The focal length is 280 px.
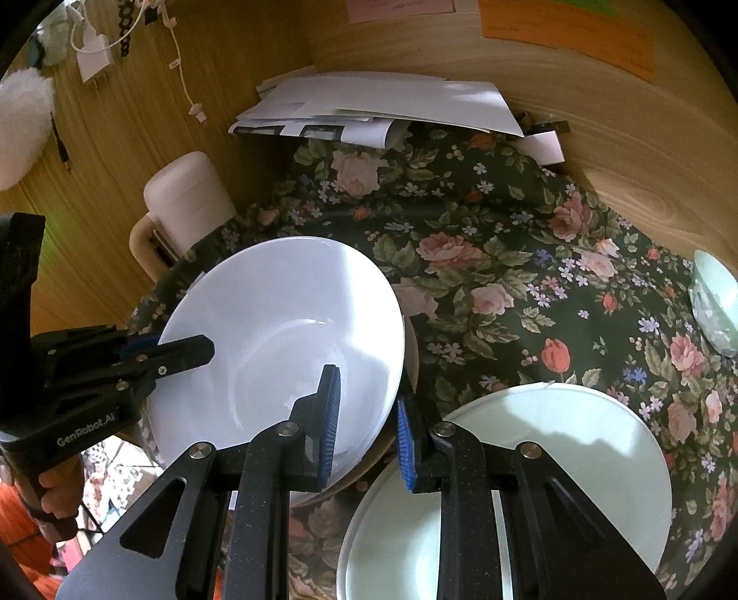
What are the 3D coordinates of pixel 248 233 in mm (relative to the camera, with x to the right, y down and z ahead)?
(-122, -79, 286)

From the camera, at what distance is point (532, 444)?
65 millimetres

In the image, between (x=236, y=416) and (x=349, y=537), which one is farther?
(x=236, y=416)

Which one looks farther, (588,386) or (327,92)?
(327,92)

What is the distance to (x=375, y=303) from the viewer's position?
0.435 feet

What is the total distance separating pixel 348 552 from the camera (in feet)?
0.32

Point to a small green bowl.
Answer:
(717, 300)

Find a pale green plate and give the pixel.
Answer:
(597, 460)

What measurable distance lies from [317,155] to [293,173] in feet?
0.14

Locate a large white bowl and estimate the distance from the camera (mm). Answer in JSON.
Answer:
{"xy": [282, 342], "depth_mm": 171}

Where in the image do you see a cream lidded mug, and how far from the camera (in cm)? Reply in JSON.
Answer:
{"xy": [185, 203], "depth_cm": 21.7}

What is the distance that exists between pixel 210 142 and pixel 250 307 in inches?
9.39

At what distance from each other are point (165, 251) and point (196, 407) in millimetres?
210

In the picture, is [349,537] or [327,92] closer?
[349,537]

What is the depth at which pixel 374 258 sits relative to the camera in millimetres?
267

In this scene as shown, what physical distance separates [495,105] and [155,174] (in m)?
0.35

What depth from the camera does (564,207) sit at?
221mm

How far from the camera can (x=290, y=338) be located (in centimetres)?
17.1

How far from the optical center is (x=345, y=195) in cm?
29.4

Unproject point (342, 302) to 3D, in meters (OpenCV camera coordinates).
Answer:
(-0.010, -0.002, 0.156)

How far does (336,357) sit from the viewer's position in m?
0.15
